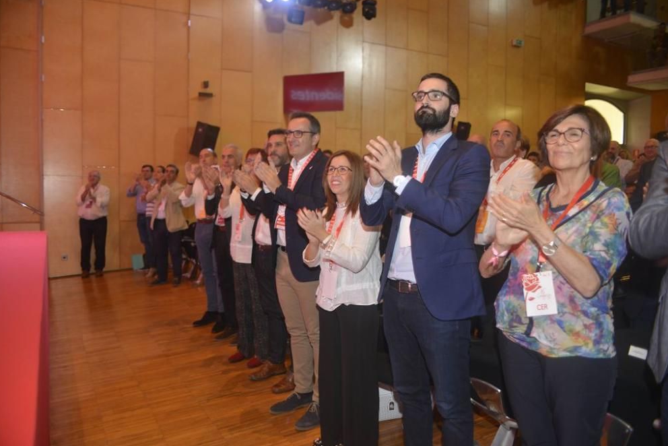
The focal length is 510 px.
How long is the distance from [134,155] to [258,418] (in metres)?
6.16

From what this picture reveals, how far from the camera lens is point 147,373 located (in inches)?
144

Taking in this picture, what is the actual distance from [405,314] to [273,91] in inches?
298

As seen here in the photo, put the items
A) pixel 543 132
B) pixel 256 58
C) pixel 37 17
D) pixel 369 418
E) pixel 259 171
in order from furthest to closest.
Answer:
pixel 256 58 > pixel 37 17 > pixel 259 171 > pixel 369 418 > pixel 543 132

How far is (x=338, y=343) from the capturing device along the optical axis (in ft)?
7.87

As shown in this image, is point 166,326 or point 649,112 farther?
point 649,112

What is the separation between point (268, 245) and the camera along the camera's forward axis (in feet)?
11.0

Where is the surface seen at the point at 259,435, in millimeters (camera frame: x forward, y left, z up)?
(2727, 400, -1140)

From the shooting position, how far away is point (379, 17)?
31.9ft

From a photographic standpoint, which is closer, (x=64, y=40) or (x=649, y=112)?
(x=64, y=40)

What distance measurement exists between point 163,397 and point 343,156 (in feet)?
6.57

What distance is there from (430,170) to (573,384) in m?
0.86

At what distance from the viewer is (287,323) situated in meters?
3.04

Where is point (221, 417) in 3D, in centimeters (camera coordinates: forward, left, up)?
(296, 65, -113)

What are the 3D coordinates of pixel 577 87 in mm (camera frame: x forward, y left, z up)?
(12451, -5963, 3324)

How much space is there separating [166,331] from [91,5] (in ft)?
18.2

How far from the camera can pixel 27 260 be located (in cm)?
212

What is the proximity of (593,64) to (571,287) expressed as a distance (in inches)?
519

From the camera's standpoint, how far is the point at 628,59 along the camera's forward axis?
43.3ft

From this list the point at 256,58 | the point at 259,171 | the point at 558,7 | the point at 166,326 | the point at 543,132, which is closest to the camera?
the point at 543,132

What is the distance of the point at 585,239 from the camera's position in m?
1.53

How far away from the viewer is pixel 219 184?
4467 mm

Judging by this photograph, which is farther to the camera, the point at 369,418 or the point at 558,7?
the point at 558,7
